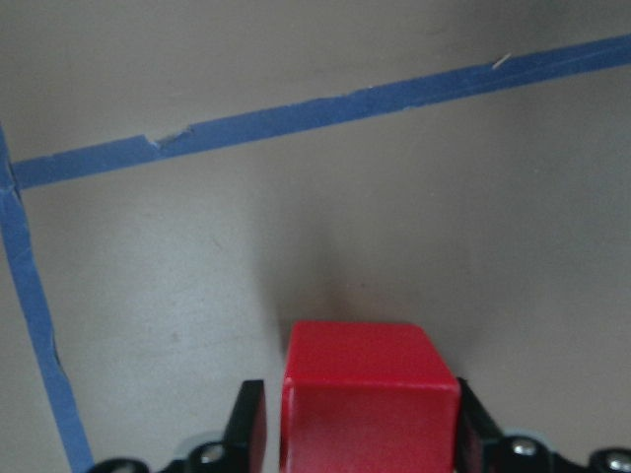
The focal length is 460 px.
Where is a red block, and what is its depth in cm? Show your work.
Pixel: (371, 393)
Endpoints: (283, 397), (458, 397)
Span in the image = 458 - 283 = 175 px
Physical span ~ 4.8 cm
Distance = focal length * physical span / span in the image = 460 * 4.8 / 175 = 12.6 cm
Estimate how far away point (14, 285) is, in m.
0.17
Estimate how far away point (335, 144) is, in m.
0.16
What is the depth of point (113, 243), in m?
0.17
